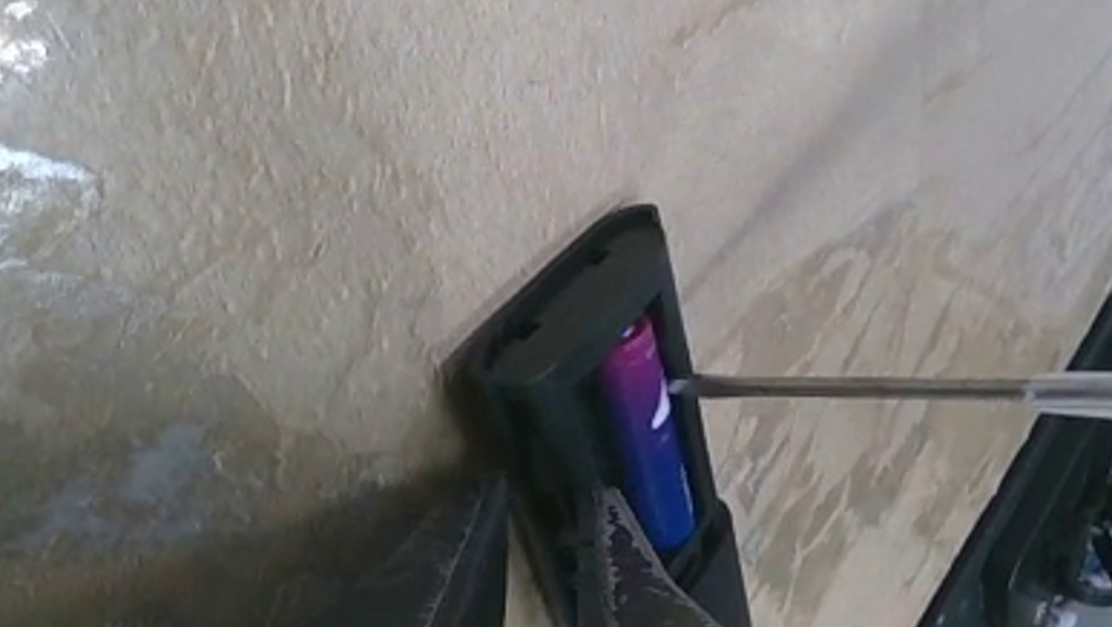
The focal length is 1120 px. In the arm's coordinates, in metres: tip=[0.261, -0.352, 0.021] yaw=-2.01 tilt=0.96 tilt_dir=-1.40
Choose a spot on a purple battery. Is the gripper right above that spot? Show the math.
Purple battery: pixel (656, 487)
Spot straight below the gripper: (536, 506)
Gap right in the picture ≈ 0.024 m
Gap up in the picture ≈ -0.005 m
Picture right, in the arm's axes = (cos(yaw), sin(yaw)) = (cos(-2.01), sin(-2.01)) = (-0.425, -0.905)
Picture up, in the arm's axes = (-sin(yaw), cos(yaw)) = (0.905, -0.425)
Move = gap right * picture right + gap up * picture up = 0.024 * (-0.425, -0.905) + (-0.005) * (0.905, -0.425) = (-0.015, -0.020) m
Target = tip + move = (0.261, -0.352) + (-0.015, -0.020) = (0.246, -0.372) m
Length of the move = sqrt((-0.015)^2 + (-0.020)^2) = 0.025 m
Lined up (within 0.02 m)? 0.025 >= 0.02, so no
